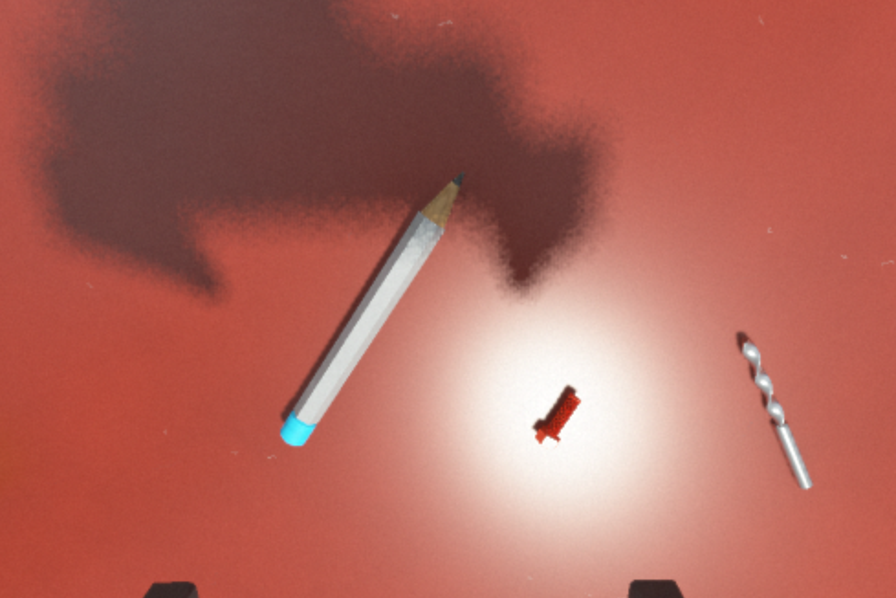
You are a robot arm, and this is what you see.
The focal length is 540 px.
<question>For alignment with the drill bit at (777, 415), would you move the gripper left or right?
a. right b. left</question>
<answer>a.</answer>
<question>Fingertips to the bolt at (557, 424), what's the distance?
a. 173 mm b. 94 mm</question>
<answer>b.</answer>
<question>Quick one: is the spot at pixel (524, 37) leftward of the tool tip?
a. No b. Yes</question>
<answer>a.</answer>
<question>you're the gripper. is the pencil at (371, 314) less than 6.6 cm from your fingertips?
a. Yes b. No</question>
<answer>b.</answer>
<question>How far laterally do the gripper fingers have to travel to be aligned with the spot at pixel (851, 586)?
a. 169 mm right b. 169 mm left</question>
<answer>a.</answer>
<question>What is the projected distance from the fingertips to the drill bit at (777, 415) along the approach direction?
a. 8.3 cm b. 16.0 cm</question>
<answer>a.</answer>
